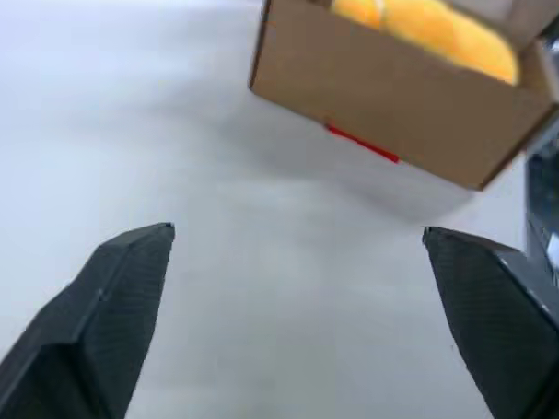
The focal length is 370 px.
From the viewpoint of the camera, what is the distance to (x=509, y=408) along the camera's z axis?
0.217 feet

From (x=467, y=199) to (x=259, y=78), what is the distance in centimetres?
14.7

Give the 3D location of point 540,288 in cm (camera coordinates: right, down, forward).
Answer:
(4.6, 1.4, 6.3)

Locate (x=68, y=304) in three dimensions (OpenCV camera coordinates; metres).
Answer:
(-0.036, 0.016, 0.061)

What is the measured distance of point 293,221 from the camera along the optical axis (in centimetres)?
17.7

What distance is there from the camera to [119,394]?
2.61 inches

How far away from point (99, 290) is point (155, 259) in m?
0.024

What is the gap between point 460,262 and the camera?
3.32 inches

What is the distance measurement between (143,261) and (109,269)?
0.011 metres

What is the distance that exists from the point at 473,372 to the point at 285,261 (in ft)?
0.296

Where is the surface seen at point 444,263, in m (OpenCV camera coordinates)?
(0.042, 0.014, 0.092)

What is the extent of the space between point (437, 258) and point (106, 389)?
8.1cm

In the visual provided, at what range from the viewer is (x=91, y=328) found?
58 millimetres

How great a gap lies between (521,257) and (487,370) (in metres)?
0.024

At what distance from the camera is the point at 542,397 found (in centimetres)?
6.0

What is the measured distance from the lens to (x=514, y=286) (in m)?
0.065

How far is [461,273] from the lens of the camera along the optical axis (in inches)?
3.28

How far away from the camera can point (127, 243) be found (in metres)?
0.077
